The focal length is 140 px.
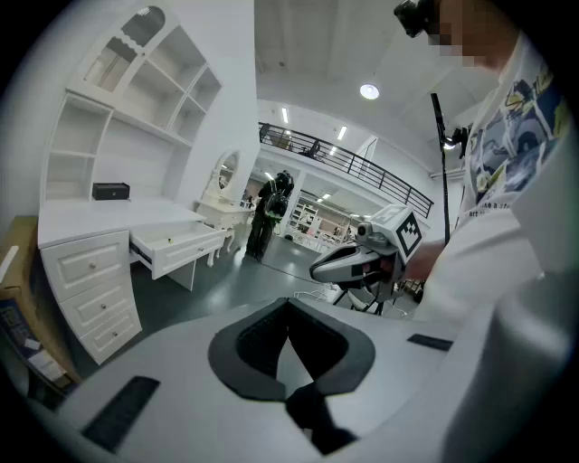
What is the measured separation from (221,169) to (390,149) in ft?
17.759

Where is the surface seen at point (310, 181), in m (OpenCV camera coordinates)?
(0.794, -1.790, 4.624)

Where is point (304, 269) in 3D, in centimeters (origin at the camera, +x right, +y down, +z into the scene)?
(34.5, 80.1, 285.0)

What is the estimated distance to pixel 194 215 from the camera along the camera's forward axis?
0.905 m

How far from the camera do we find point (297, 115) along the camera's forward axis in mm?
4225

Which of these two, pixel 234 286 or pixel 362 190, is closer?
pixel 234 286

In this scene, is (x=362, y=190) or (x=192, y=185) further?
(x=362, y=190)

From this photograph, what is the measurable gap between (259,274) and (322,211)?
164.42 inches

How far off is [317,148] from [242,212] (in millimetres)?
3486

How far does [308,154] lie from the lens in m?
3.937

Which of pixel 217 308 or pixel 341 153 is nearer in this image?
pixel 217 308

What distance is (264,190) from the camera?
2063mm

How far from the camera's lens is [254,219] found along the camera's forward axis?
88.84 inches

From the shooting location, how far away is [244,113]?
148.2 cm

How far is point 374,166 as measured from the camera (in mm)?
3853

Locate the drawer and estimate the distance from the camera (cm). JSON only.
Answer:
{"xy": [175, 246], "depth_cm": 50.4}

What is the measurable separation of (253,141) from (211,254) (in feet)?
6.619

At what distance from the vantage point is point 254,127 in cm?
192.7
